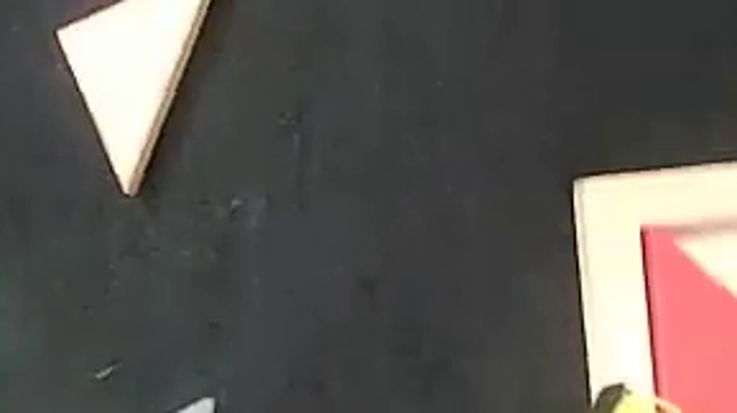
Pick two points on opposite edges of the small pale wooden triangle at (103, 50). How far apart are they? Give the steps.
True size ≈ 2.6 cm
Edges: (59, 33), (180, 80)
Apparent size = √((180 − 59)² + (80 − 33)²) = 130 px
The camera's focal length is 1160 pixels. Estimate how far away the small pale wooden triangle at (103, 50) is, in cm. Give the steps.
Distance = focal length × true size / apparent size = 1160 × 2.6 / 130 = 23.2 cm
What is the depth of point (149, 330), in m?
0.227
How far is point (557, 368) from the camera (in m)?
0.223
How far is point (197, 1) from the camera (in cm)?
22.9
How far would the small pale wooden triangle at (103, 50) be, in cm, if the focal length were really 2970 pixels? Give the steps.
Distance = focal length × true size / apparent size = 2970 × 2.6 / 130 = 59.4 cm
